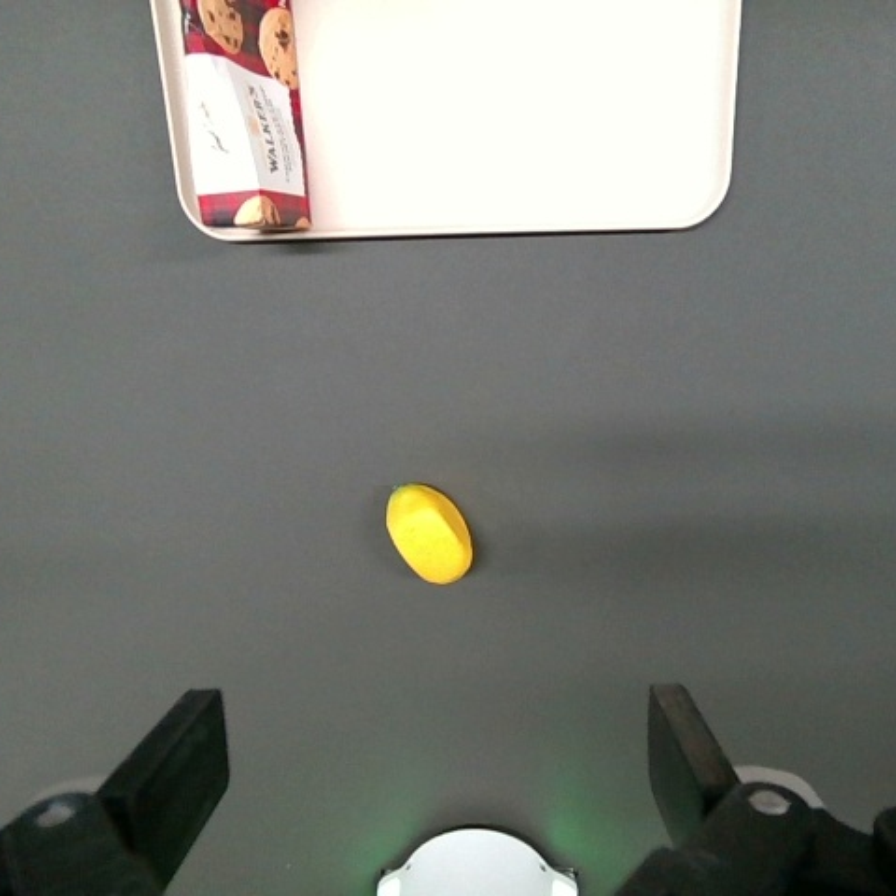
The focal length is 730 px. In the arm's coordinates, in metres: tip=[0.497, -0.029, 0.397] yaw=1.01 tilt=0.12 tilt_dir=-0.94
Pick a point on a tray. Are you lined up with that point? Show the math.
Tray: pixel (465, 116)
Spot straight below the gripper: (489, 382)
Offset right in the picture ≈ -0.015 m
Offset up in the picture ≈ 0.183 m
Picture right, in the arm's axes = (cos(yaw), sin(yaw)) = (cos(1.01), sin(1.01)) = (0.532, 0.847)
Picture up, in the arm's axes = (-sin(yaw), cos(yaw)) = (-0.847, 0.532)
Move = offset right * picture right + offset up * picture up = -0.015 * (0.532, 0.847) + 0.183 * (-0.847, 0.532) = (-0.163, 0.085) m
New position = tip + move = (0.497, -0.029) + (-0.163, 0.085) = (0.334, 0.056) m
Distance to move = sqrt((-0.163)^2 + 0.085^2) = 0.184 m
Lined up (within 0.02 m)? 0.184 >= 0.02, so no
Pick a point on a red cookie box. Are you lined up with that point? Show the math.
Red cookie box: pixel (241, 51)
Spot straight below the gripper: (489, 382)
Offset right in the picture ≈ -0.148 m
Offset up in the picture ≈ 0.214 m
Picture right, in the arm's axes = (cos(yaw), sin(yaw)) = (cos(1.01), sin(1.01)) = (0.532, 0.847)
Picture up, in the arm's axes = (-sin(yaw), cos(yaw)) = (-0.847, 0.532)
Move = offset right * picture right + offset up * picture up = -0.148 * (0.532, 0.847) + 0.214 * (-0.847, 0.532) = (-0.260, -0.012) m
New position = tip + move = (0.497, -0.029) + (-0.260, -0.012) = (0.237, -0.041) m
Distance to move = sqrt((-0.260)^2 + (-0.012)^2) = 0.260 m
Lined up (within 0.02 m)? 0.260 >= 0.02, so no
